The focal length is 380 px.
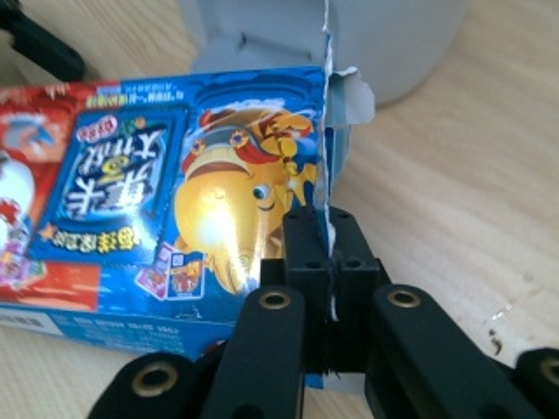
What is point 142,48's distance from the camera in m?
0.25

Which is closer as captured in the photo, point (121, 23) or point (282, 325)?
point (282, 325)

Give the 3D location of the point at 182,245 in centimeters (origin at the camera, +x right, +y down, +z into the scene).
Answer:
(-3.3, 1.2, 12.8)

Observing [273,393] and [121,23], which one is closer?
[273,393]

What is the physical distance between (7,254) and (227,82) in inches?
4.06

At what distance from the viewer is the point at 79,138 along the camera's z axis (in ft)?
0.50

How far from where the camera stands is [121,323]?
12.7 centimetres

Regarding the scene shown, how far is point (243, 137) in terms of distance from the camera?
0.14 meters

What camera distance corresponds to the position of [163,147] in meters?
0.14

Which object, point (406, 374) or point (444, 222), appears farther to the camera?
point (444, 222)

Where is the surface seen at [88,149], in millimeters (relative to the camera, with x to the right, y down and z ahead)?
(-76, -24, 150)

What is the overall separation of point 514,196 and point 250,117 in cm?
13.9

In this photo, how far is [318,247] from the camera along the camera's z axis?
0.09 m

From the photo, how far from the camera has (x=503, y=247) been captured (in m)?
0.17

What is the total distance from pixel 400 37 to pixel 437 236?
0.308 feet

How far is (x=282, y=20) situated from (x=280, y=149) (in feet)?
0.26

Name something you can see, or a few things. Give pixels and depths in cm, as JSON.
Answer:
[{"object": "snack box", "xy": [130, 191], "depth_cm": 13.9}]

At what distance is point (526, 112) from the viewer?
0.21m
